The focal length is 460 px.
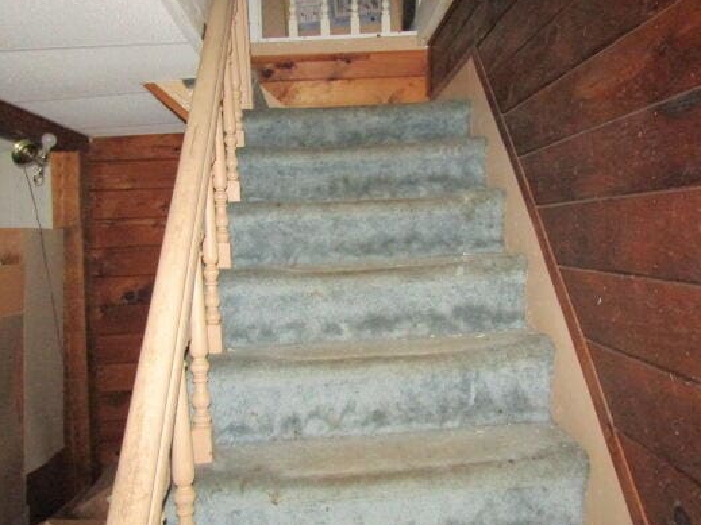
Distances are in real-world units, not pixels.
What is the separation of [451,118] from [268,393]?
1.25 m

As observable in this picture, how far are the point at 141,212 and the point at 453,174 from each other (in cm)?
176

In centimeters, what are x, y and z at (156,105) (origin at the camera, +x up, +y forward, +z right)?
(67, 195, -83)

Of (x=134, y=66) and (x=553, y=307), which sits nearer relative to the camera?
(x=553, y=307)

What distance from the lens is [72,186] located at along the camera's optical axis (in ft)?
7.81

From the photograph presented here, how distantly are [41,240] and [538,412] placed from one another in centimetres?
230

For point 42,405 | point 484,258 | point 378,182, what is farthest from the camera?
point 42,405

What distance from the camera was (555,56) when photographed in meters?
1.09

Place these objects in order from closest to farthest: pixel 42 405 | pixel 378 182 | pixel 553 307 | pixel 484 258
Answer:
pixel 553 307 → pixel 484 258 → pixel 378 182 → pixel 42 405

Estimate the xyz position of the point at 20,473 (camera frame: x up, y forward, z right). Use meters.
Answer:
(-0.94, 2.15, -1.47)

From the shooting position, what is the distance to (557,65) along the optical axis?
3.55 ft

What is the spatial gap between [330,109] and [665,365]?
1498mm

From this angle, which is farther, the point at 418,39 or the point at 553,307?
the point at 418,39

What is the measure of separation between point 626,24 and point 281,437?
118cm

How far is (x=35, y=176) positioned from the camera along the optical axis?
2375 millimetres

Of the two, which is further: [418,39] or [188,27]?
[418,39]

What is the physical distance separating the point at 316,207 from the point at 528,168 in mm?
659

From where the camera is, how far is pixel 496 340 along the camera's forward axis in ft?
4.15

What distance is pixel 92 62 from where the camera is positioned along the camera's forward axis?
4.80 ft

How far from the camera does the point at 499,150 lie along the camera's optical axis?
1489 millimetres

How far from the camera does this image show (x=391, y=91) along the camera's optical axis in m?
2.44

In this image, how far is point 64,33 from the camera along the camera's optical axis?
49.0 inches

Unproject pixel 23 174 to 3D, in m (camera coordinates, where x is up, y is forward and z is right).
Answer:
(0.46, 2.43, -1.70)
